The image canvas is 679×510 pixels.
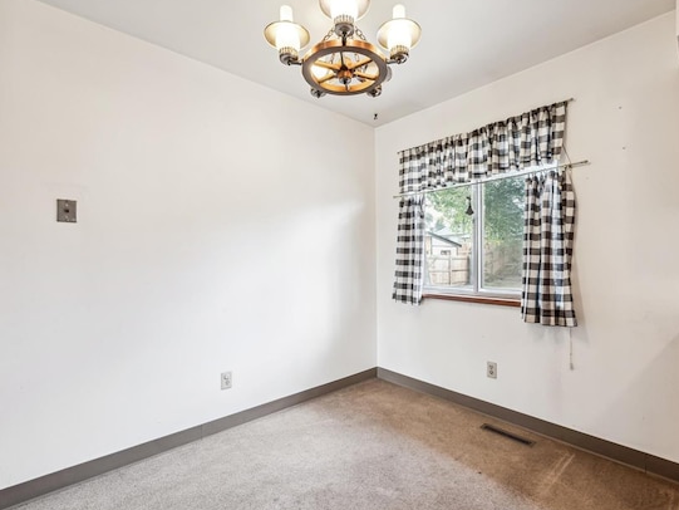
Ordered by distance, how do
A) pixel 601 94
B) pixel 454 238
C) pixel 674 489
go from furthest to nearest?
pixel 454 238 > pixel 601 94 > pixel 674 489

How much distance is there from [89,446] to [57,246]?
1113 millimetres

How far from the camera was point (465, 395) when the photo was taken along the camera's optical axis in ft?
9.46

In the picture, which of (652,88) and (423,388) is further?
(423,388)

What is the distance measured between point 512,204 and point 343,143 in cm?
158

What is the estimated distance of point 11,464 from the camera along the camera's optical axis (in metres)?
1.90

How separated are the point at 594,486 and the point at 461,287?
5.11 feet

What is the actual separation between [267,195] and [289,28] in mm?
1462

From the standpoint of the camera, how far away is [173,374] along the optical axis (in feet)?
7.91

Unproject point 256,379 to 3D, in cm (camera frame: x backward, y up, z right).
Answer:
(-279, -94, -62)

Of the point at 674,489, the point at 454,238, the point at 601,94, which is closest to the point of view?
the point at 674,489

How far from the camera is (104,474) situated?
2143mm

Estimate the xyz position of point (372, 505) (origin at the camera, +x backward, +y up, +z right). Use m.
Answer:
(-1.79, -1.24, 0.16)

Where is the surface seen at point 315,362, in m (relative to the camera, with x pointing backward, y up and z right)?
(-3.16, -0.92, -0.20)

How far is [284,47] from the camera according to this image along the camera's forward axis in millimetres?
1538

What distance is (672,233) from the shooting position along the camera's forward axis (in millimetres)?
1866

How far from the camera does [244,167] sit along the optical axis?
275 centimetres

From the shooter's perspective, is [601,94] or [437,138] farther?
[437,138]

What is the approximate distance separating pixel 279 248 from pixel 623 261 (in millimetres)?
2317

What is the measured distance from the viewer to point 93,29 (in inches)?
84.8

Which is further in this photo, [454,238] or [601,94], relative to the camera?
[454,238]

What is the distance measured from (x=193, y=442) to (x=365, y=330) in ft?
5.61

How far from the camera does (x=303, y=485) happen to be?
77.6 inches
